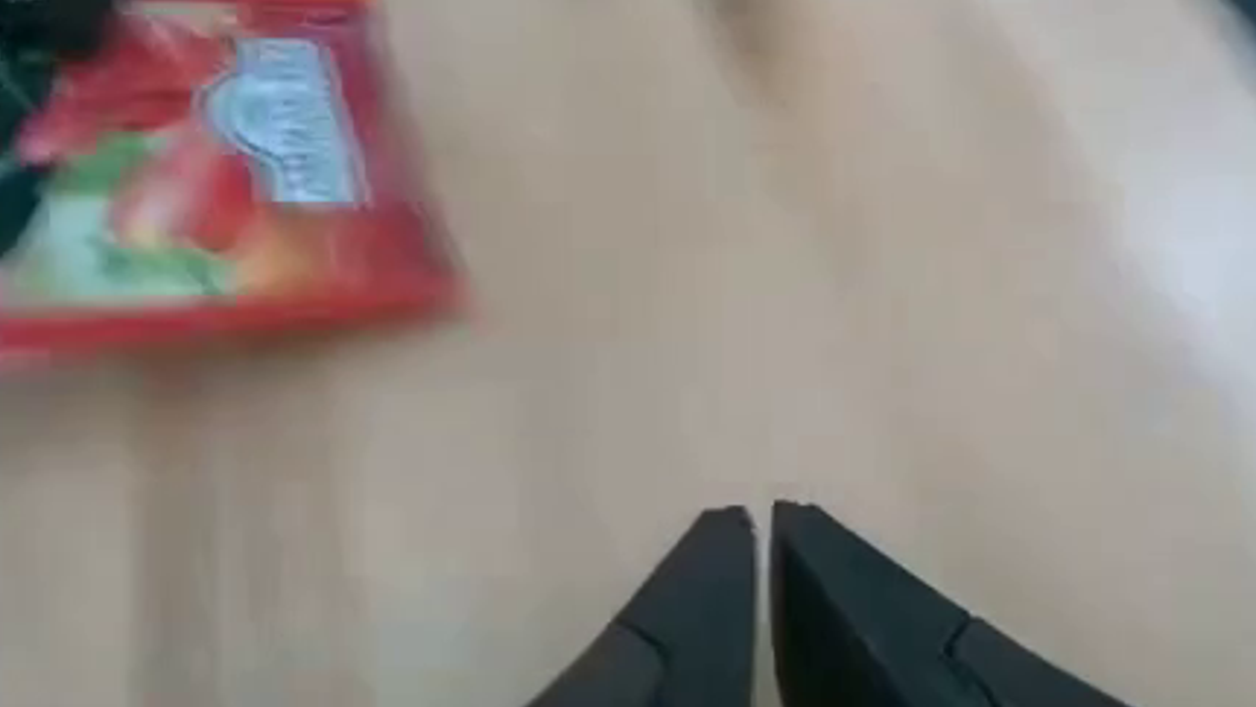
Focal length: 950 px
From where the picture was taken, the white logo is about 0.14 metres away.
